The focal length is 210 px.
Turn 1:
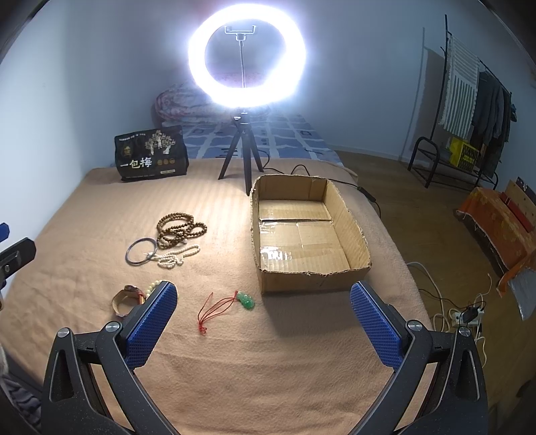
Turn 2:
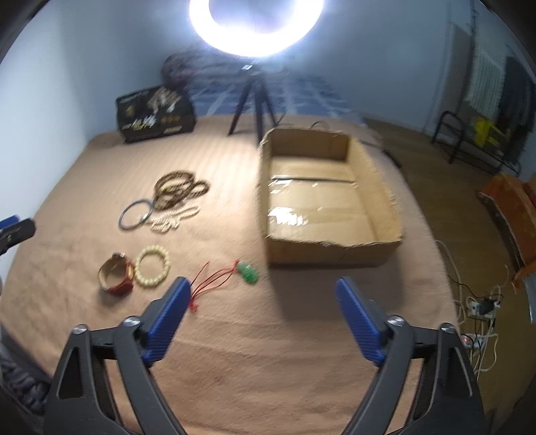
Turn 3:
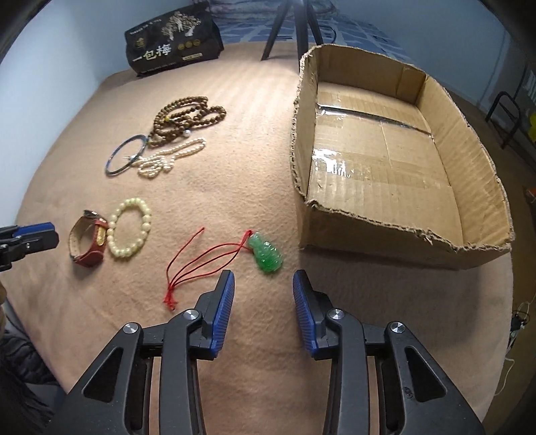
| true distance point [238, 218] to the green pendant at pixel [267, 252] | 3.5 cm |
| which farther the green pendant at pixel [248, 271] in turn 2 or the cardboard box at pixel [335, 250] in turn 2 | The green pendant |
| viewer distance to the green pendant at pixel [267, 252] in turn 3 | 14.2 cm |
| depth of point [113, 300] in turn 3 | 13.5 cm |
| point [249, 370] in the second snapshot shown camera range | 16.9 cm |
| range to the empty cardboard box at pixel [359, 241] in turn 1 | 31.3 cm |
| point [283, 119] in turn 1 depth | 128.1 cm |
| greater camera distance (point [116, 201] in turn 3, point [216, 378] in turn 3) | Point [116, 201] in turn 3 |
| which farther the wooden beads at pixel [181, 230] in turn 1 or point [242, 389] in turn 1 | The wooden beads at pixel [181, 230] in turn 1 |
